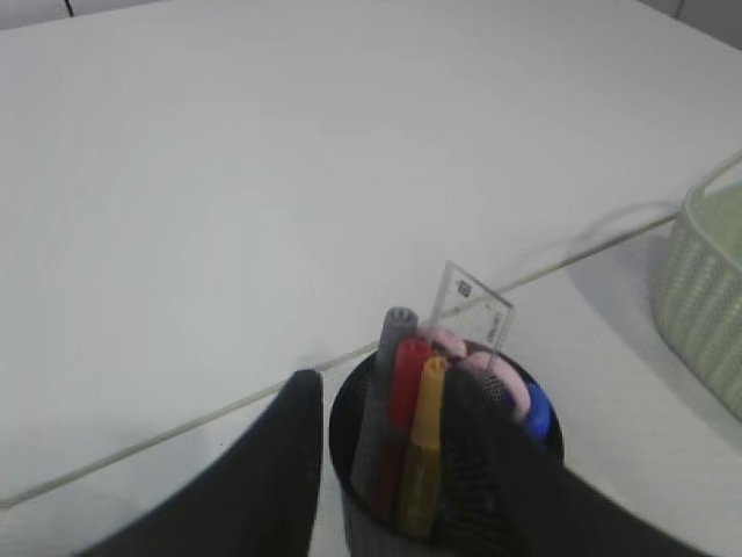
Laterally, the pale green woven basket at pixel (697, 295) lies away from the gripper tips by 16.7 centimetres to the right.
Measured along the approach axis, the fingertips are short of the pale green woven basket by 17.4 centimetres.
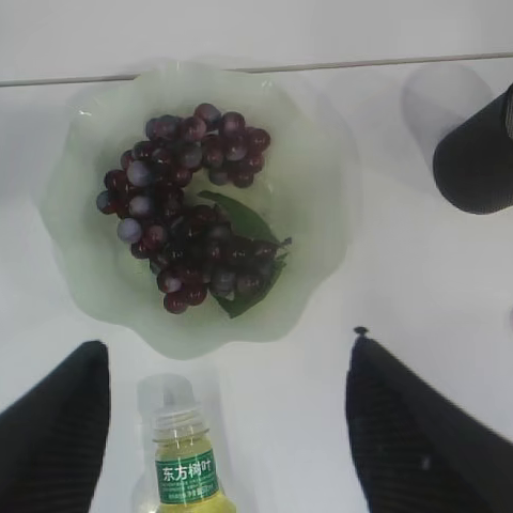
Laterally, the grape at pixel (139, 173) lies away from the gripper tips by 6.0 centimetres to the left.
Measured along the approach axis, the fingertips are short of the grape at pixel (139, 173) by 25.9 centimetres.
